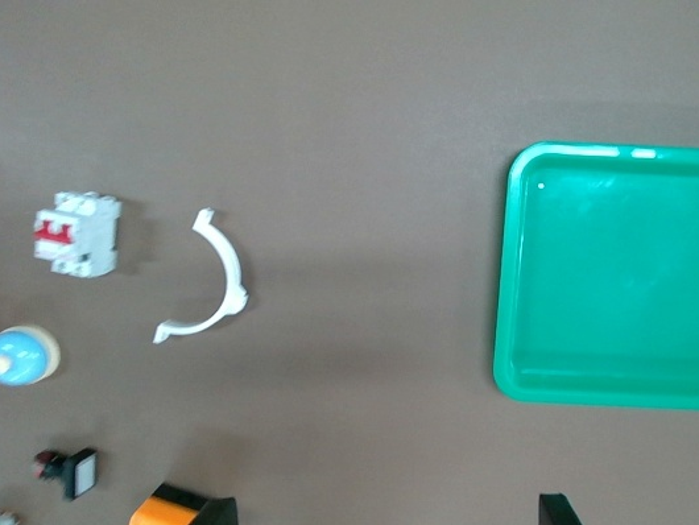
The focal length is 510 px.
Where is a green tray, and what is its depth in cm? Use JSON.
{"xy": [666, 271], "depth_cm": 53.3}
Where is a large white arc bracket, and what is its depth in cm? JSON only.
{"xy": [236, 297], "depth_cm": 53.1}
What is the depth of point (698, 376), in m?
0.556
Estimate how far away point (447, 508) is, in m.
0.603
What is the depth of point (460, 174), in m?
0.515
